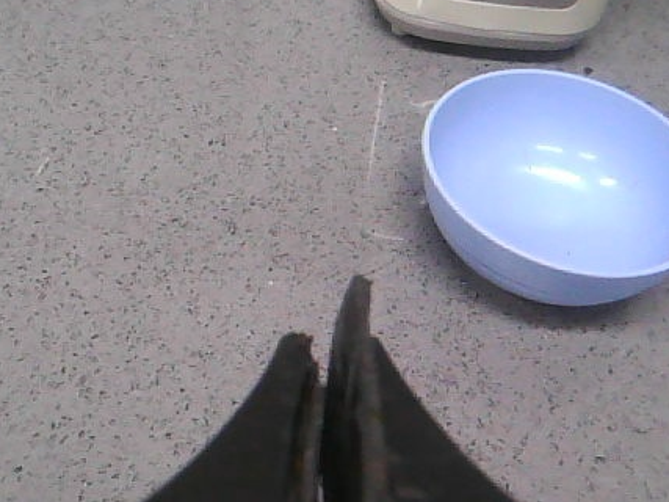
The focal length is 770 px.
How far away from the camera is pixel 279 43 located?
0.474 metres

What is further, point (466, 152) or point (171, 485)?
point (466, 152)

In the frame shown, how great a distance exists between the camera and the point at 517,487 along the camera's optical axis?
30.5 centimetres

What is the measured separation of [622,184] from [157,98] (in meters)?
0.254

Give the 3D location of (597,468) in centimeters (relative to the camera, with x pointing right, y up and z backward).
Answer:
(10.6, -8.7, -31.4)

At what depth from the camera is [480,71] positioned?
18.80 inches

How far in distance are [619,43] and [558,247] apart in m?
0.207

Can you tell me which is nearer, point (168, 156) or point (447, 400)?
point (447, 400)

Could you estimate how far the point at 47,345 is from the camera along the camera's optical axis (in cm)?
32.3

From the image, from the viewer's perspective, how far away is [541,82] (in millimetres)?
390

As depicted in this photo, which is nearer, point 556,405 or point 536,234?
point 556,405

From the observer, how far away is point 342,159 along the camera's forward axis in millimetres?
413

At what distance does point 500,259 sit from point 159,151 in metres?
0.190

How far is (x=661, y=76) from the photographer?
49.5cm

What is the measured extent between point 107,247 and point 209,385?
0.088 m

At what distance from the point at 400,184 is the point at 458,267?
5.9 cm

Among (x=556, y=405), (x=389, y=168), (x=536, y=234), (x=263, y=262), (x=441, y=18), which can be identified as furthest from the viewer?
(x=441, y=18)

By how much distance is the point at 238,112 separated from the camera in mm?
428

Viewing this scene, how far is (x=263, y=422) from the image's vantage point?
93 millimetres

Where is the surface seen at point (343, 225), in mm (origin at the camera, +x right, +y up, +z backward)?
(5, 13, -382)

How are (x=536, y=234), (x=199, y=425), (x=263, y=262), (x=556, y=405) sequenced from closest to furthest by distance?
(x=199, y=425) → (x=556, y=405) → (x=263, y=262) → (x=536, y=234)

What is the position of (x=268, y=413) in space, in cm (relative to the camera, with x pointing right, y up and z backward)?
(-0.8, -2.0, -9.5)

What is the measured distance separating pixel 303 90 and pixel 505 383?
0.209m
